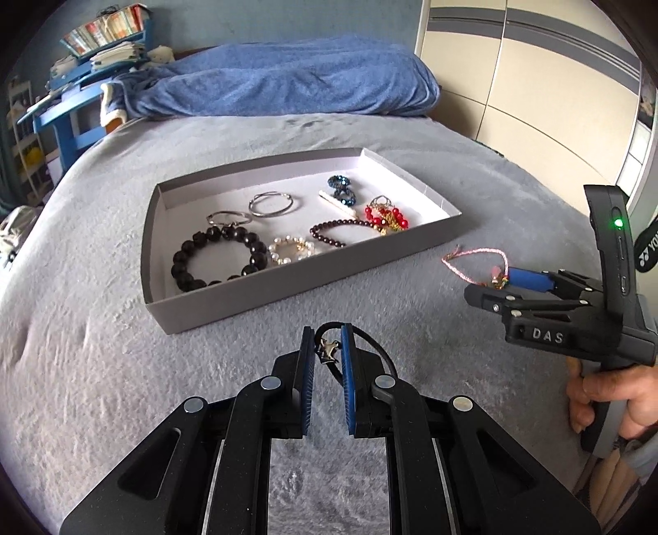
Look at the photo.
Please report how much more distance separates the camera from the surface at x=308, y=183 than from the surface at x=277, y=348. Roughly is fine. Around 159 mm, I think.
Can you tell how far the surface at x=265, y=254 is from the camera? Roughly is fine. Depth: 210 mm.
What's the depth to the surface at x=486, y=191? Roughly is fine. Somewhere near 399 mm.
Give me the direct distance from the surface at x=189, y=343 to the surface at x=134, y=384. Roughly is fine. That's roughly 52 mm.
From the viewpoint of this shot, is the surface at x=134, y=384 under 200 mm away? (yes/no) yes
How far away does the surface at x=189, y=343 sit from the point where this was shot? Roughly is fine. 147 mm.
